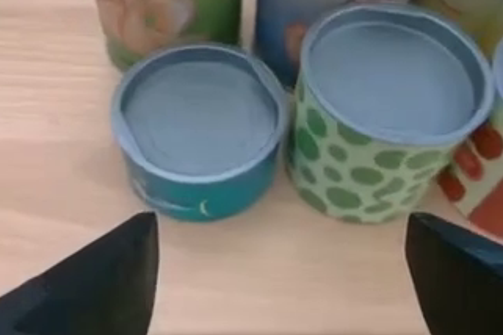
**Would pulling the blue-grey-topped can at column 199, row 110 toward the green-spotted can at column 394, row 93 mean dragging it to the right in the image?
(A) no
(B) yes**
(B) yes

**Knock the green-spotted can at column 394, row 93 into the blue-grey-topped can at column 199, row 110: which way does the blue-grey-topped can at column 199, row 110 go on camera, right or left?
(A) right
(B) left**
(B) left

